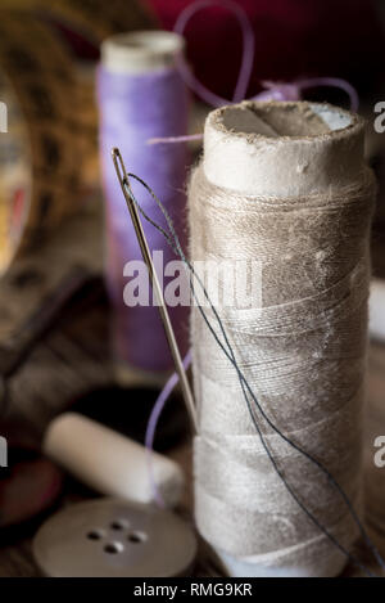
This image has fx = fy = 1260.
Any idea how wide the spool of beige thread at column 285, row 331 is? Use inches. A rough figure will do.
1 inch.
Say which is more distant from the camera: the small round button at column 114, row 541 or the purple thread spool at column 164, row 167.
The purple thread spool.
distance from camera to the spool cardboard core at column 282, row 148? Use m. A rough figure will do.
0.15 metres.
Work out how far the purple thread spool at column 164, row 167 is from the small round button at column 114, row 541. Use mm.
67 millimetres.
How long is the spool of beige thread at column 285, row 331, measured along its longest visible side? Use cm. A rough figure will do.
6 centimetres.
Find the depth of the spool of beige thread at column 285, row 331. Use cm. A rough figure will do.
16 centimetres.
